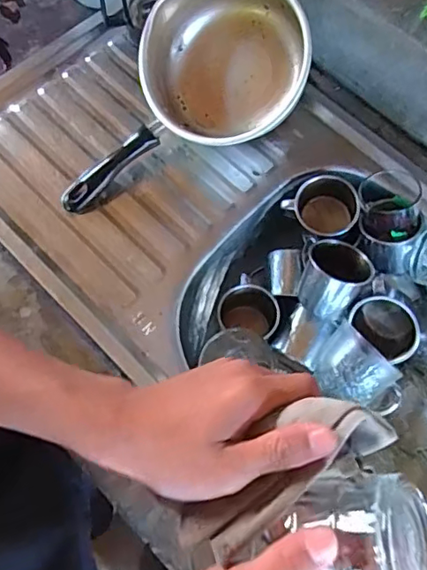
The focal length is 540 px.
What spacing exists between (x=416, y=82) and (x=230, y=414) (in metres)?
0.458

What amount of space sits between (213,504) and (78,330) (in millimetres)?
279

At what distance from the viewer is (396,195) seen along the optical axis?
0.627 m

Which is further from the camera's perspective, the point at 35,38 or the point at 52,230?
the point at 35,38

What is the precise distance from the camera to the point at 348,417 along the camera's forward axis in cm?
32.4

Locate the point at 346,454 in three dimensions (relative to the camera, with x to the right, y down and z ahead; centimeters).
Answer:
(7.8, 9.6, 33.4)

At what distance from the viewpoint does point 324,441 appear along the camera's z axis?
32.3 centimetres

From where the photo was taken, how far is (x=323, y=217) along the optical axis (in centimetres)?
69.0

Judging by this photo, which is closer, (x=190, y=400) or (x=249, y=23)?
(x=190, y=400)

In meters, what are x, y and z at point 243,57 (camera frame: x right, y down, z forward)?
(0.037, -0.281, 0.631)

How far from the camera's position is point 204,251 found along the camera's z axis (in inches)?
23.61

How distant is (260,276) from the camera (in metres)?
0.703

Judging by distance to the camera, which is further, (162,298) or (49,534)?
(162,298)

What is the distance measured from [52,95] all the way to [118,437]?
476 millimetres

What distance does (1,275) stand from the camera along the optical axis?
58.3 centimetres

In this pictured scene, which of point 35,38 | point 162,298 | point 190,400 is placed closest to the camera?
point 190,400

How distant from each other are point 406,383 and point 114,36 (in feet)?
1.835

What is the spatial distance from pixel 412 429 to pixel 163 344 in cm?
28.5

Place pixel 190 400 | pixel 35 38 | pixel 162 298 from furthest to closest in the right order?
pixel 35 38 > pixel 162 298 > pixel 190 400

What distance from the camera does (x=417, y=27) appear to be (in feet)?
1.818

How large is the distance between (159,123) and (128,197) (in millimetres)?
94

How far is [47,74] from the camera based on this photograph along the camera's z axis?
660 mm

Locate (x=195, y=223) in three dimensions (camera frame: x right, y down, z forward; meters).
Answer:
(-0.020, -0.072, 0.611)
